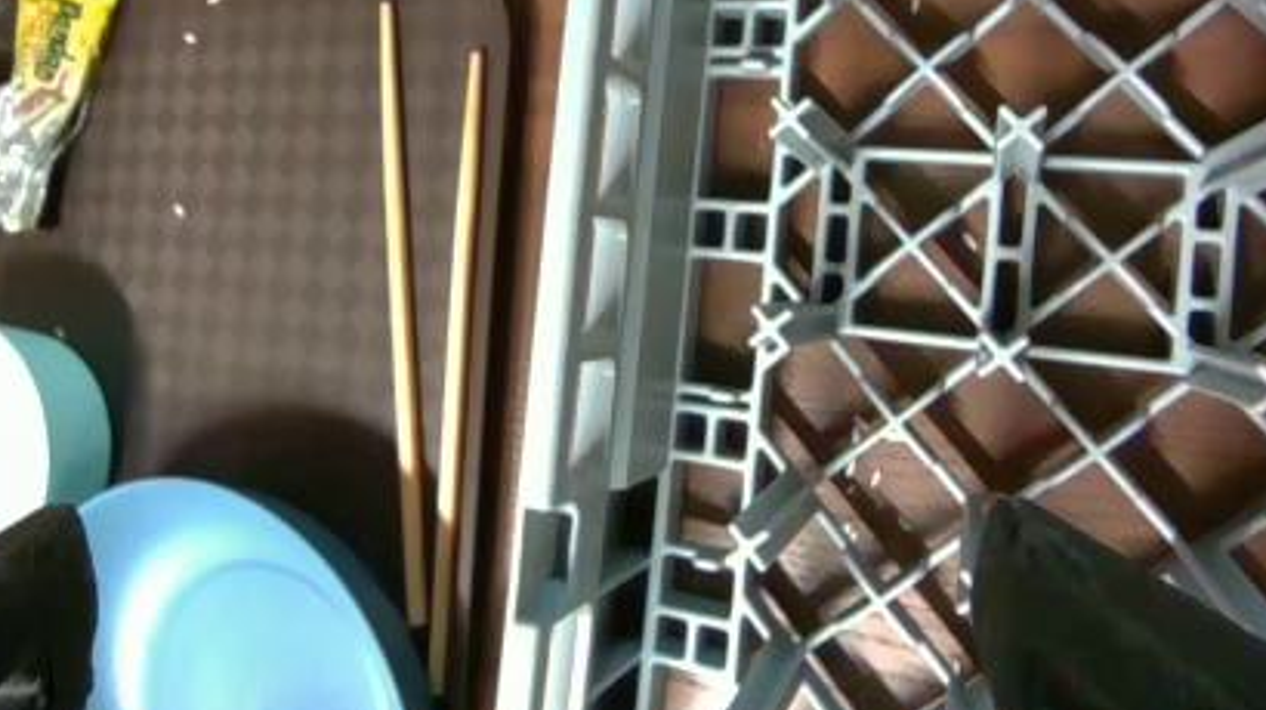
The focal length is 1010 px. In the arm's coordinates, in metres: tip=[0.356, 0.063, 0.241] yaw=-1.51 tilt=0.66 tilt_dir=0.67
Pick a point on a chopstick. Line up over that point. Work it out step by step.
Chopstick: pixel (473, 87)
Going straight down, the gripper lands at: (859, 404)
Gap right in the image ≈ -0.134 m
Gap up in the image ≈ 0.112 m
Image right, in the arm's axes = (cos(yaw), sin(yaw)) = (cos(-1.51), sin(-1.51)) = (0.061, -0.998)
Image up, in the arm's axes = (-sin(yaw), cos(yaw)) = (0.998, 0.061)
Move = gap right × image right + gap up × image up = -0.134 × (0.061, -0.998) + 0.112 × (0.998, 0.061) = (0.104, 0.141) m
Goal = tip + move = (0.356, 0.063) + (0.104, 0.141) = (0.460, 0.204) m
Distance to move = √(0.104² + 0.141²) = 0.175 m
Lined up before the move (within 0.02 m)? 0.175 ≥ 0.02, so no
